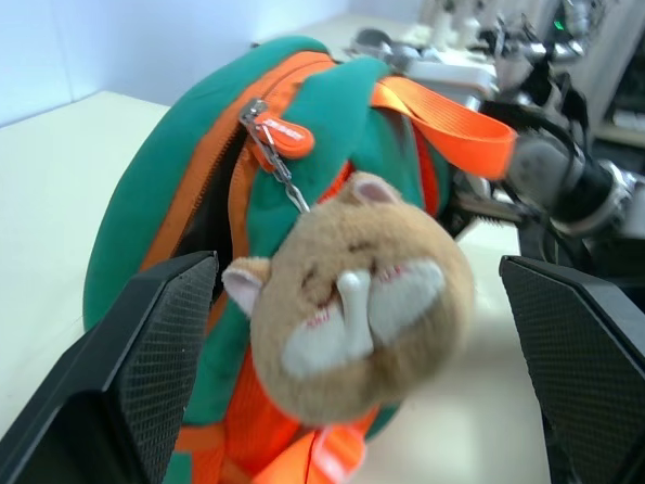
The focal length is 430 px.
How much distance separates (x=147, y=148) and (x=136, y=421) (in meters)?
0.14

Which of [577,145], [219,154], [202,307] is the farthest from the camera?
[577,145]

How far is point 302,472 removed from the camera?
235 mm

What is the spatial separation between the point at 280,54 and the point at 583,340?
176 millimetres

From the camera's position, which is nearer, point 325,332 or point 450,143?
point 325,332

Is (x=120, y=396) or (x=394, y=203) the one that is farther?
(x=394, y=203)

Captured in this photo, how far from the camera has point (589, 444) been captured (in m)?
0.07

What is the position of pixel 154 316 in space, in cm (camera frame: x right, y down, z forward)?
(-2.7, 1.2, 6.9)

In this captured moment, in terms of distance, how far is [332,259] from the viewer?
118 mm

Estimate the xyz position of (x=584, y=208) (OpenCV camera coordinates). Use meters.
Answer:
(0.203, -0.026, 0.324)

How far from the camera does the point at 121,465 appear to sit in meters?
0.06

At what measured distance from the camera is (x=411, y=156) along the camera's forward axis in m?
0.21

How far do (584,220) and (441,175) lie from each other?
0.568ft

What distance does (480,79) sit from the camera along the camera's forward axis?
0.774 feet

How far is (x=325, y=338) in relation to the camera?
11.3 centimetres

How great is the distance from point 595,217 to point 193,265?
33.9cm

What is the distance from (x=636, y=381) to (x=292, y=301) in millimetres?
80

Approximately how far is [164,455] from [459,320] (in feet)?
0.25

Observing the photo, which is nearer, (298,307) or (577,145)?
(298,307)

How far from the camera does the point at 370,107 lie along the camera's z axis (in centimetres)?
18.2

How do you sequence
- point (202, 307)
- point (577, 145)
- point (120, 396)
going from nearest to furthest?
point (120, 396) < point (202, 307) < point (577, 145)

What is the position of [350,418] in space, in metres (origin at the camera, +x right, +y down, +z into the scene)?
(0.008, 0.047, 0.114)

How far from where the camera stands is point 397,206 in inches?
4.84
